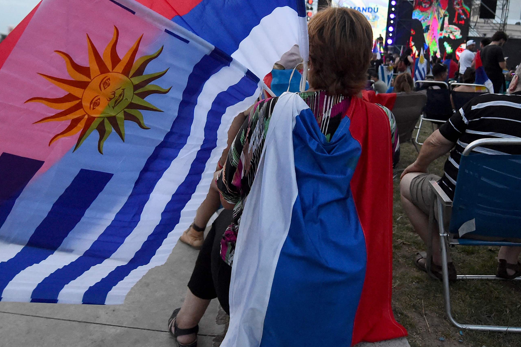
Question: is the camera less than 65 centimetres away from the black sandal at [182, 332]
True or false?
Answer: false

